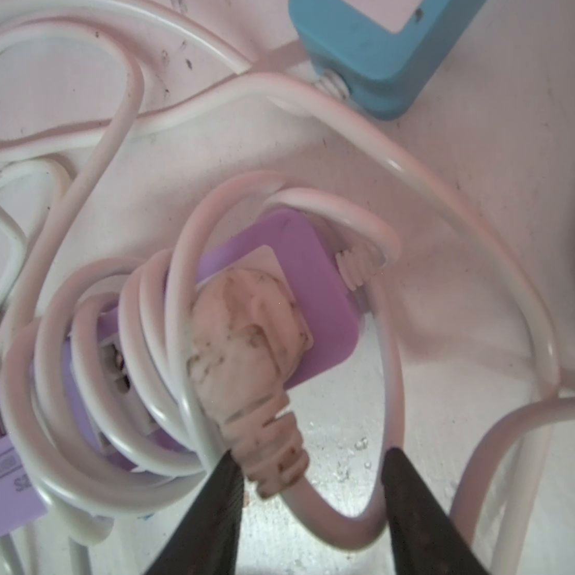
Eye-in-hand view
Input: What planar nudge makes the fingers point straight at the purple power strip at pixel (2, 497)? [inches]
Output: 4.6 inches to the left; 1.6 inches down
Input: What planar nudge makes the fingers point straight at the blue power strip at pixel (381, 17)? [inches]
Output: 0.8 inches to the right; 4.2 inches up
Input: Approach-axis distance from fingertips to the blue power strip at pixel (381, 17), please. [inches]
Output: 2.8 inches
Input: Forward gap along the approach axis between gripper tips and the purple power strip at pixel (2, 497)? [inches]
Output: 0.7 inches
